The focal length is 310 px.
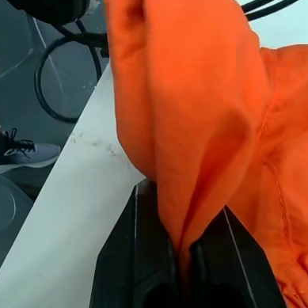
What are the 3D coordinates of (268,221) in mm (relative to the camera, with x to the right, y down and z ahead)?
(35, 21, 95)

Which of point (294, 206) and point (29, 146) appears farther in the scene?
point (29, 146)

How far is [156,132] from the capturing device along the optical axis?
0.06 metres

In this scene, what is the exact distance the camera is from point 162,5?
7.1 centimetres

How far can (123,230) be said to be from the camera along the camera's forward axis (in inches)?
2.59

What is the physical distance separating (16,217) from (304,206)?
12.28 inches

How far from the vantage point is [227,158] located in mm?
65

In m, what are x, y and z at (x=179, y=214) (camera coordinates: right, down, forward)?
(0.005, 0.012, 0.063)

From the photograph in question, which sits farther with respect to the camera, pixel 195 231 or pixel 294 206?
pixel 294 206

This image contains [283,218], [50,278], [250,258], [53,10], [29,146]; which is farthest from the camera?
[29,146]

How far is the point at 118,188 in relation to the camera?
0.629 feet

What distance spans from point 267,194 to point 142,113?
53 mm

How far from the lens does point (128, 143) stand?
0.241 feet

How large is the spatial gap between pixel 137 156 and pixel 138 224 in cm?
1.6

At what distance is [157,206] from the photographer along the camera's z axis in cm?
6.9

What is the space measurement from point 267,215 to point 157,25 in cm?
6.4

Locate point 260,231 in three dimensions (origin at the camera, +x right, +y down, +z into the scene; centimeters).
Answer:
(3.2, 2.3, 9.3)

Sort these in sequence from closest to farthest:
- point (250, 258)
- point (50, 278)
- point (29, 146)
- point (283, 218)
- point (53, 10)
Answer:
point (250, 258) → point (283, 218) → point (50, 278) → point (53, 10) → point (29, 146)

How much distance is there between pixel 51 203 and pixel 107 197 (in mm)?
33

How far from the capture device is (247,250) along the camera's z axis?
61mm

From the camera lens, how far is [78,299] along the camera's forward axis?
0.15m
